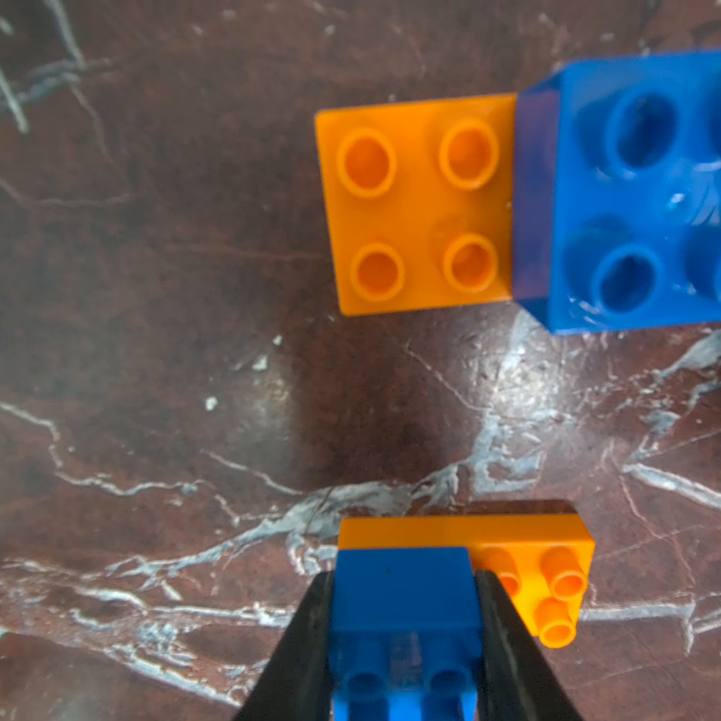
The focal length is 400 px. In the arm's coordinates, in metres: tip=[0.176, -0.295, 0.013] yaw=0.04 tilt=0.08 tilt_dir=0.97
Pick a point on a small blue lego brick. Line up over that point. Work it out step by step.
Small blue lego brick: at (404, 616)
Going straight down, the gripper lands at: (402, 587)
Offset right in the picture ≈ -0.001 m
Offset up in the picture ≈ 0.008 m (measured in the arm's xy plane; from this camera angle, the point appears below the landing spot)
Picture right, in the arm's axes = (cos(yaw), sin(yaw)) = (cos(0.04), sin(0.04)) = (0.999, 0.040)
Picture up, in the arm's axes = (-sin(yaw), cos(yaw)) = (-0.040, 0.999)
Move = offset right · picture right + offset up · picture up = -0.001 · (0.999, 0.040) + 0.008 · (-0.040, 0.999) = (-0.001, 0.008) m
Target = tip + move = (0.176, -0.295) + (-0.001, 0.008) = (0.175, -0.287) m
Length of the move = √((-0.001)² + 0.008²) = 0.008 m
Lined up before the move (within 0.02 m)? 0.008 < 0.02, so yes
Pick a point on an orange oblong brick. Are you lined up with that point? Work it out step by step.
Orange oblong brick: at (532, 562)
Going straight down, the gripper lands at: (402, 587)
Offset right in the picture ≈ 0.032 m
Offset up in the picture ≈ 0.003 m
Picture right, in the arm's axes = (cos(yaw), sin(yaw)) = (cos(0.04), sin(0.04)) = (0.999, 0.040)
Picture up, in the arm's axes = (-sin(yaw), cos(yaw)) = (-0.040, 0.999)
Move = offset right · picture right + offset up · picture up = 0.032 · (0.999, 0.040) + 0.003 · (-0.040, 0.999) = (0.032, 0.004) m
Target = tip + move = (0.176, -0.295) + (0.032, 0.004) = (0.208, -0.291) m
Length of the move = √(0.032² + 0.004²) = 0.032 m
Lined up (within 0.02 m)? 0.032 ≥ 0.02, so no
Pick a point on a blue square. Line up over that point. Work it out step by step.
Blue square: at (664, 188)
Going straight down, the gripper lands at: (402, 587)
Offset right in the picture ≈ 0.031 m
Offset up in the picture ≈ 0.083 m
Picture right, in the arm's axes = (cos(yaw), sin(yaw)) = (cos(0.04), sin(0.04)) = (0.999, 0.040)
Picture up, in the arm's axes = (-sin(yaw), cos(yaw)) = (-0.040, 0.999)
Move = offset right · picture right + offset up · picture up = 0.031 · (0.999, 0.040) + 0.083 · (-0.040, 0.999) = (0.028, 0.084) m
Target = tip + move = (0.176, -0.295) + (0.028, 0.084) = (0.204, -0.211) m
Length of the move = √(0.028² + 0.084²) = 0.089 m
Lined up before the move (within 0.02 m)? 0.089 ≥ 0.02, so no
